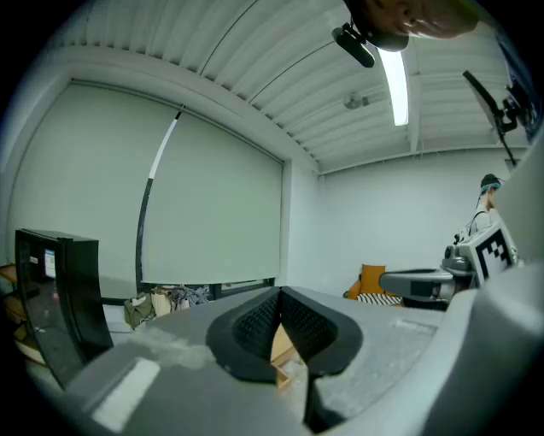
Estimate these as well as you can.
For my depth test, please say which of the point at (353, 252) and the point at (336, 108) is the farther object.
point at (353, 252)
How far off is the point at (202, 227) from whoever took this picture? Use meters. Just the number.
1.26
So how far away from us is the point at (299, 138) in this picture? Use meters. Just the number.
1.93
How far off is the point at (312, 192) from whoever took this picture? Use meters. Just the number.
2.34
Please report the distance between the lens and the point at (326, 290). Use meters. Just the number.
2.17
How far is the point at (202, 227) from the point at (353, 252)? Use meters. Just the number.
2.33
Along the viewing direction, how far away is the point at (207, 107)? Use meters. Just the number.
1.11
